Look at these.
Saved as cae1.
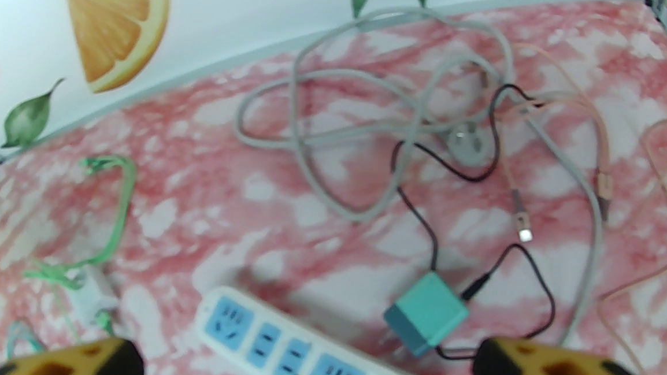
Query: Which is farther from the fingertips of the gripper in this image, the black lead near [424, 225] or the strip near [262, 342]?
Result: black lead
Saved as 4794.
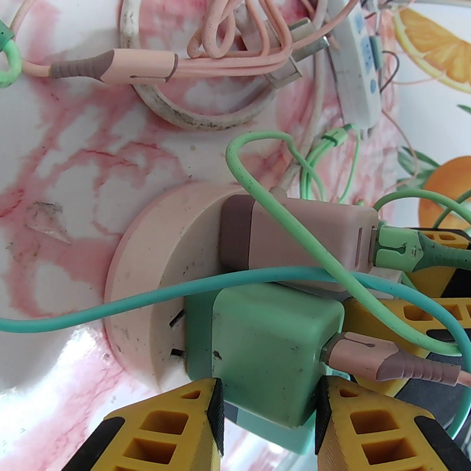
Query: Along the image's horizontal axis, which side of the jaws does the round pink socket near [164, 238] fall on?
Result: left
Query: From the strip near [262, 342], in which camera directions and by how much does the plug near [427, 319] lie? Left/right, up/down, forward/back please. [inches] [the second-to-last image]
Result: 4.2 to the right / 1.0 up / 1.1 back
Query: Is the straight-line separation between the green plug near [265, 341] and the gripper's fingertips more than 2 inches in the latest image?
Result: No.
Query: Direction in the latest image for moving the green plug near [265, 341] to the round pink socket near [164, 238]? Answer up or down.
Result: up
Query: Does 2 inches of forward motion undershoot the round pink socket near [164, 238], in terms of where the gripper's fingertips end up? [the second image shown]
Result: No.
